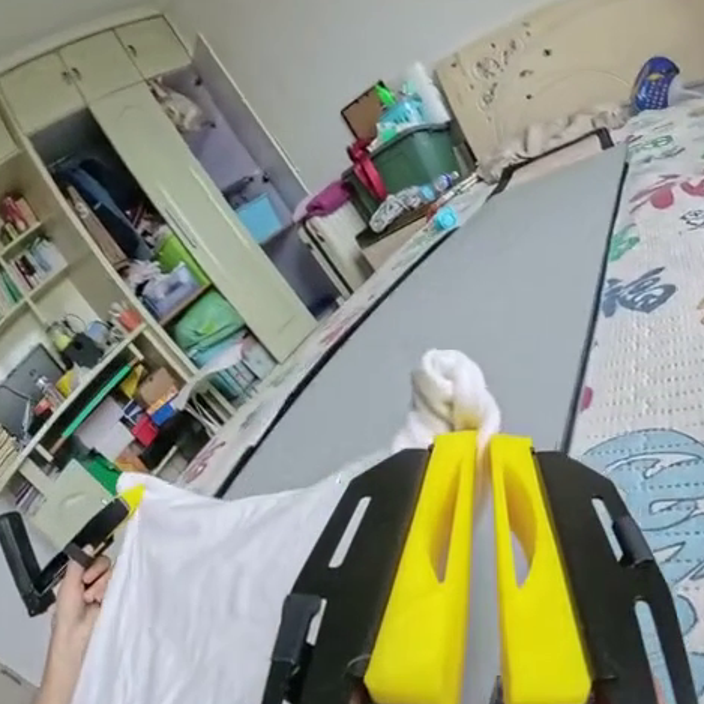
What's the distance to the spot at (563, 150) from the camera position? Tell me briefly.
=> Maybe 1.59 m.
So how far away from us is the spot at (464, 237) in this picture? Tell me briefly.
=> The depth is 1.09 m.
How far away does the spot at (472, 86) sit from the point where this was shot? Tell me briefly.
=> 2.25 m from the camera.
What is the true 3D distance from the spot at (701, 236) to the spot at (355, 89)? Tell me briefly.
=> Approximately 2.91 m.
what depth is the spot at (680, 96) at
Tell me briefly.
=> Depth: 1.41 m.
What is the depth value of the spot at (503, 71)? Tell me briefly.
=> Roughly 2.09 m.
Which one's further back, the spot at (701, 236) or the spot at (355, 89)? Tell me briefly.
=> The spot at (355, 89) is more distant.
